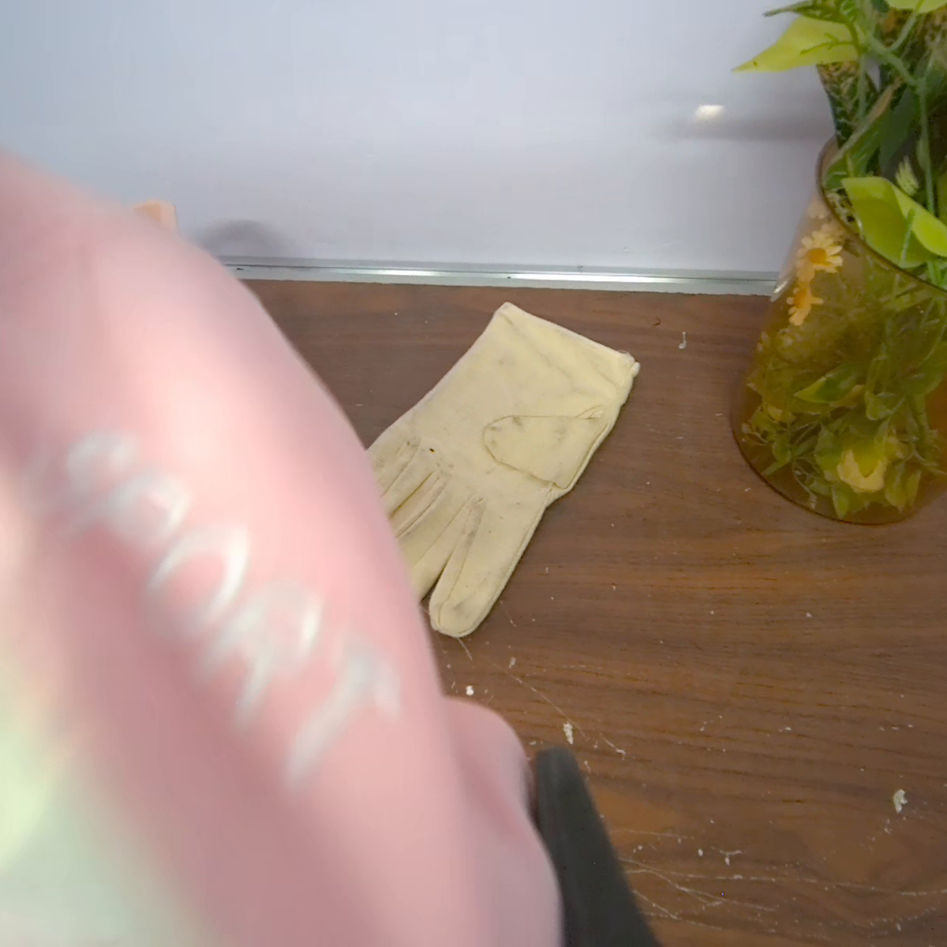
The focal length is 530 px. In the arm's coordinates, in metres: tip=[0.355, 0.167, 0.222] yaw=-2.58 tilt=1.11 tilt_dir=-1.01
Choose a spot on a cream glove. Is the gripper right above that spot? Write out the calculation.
Cream glove: at (492, 445)
Where the gripper would land: (501, 777)
Gap right in the image ≈ -0.008 m
Gap up in the image ≈ 0.226 m
Image right, in the arm's axes = (cos(yaw), sin(yaw)) = (cos(-2.58), sin(-2.58)) = (-0.846, -0.533)
Image up, in the arm's axes = (-sin(yaw), cos(yaw)) = (0.533, -0.846)
Move = gap right · image right + gap up · image up = -0.008 · (-0.846, -0.533) + 0.226 · (0.533, -0.846) = (0.127, -0.187) m
Target = tip + move = (0.355, 0.167) + (0.127, -0.187) = (0.482, -0.020) m
Distance to move = √(0.127² + (-0.187)²) = 0.226 m
Lined up (within 0.02 m)? 0.226 ≥ 0.02, so no
